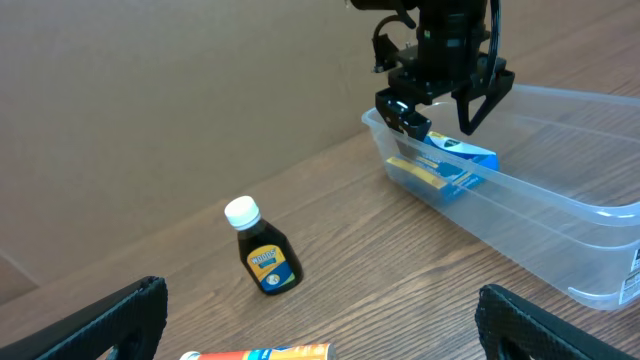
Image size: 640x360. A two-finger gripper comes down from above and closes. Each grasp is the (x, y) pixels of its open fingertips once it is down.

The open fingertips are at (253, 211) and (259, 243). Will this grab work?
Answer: Yes

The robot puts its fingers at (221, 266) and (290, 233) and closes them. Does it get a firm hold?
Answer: No

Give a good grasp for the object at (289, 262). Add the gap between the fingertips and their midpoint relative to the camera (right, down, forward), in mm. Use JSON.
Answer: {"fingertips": [[235, 241], [270, 216]], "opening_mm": 42, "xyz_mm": [-68, 48, 322]}

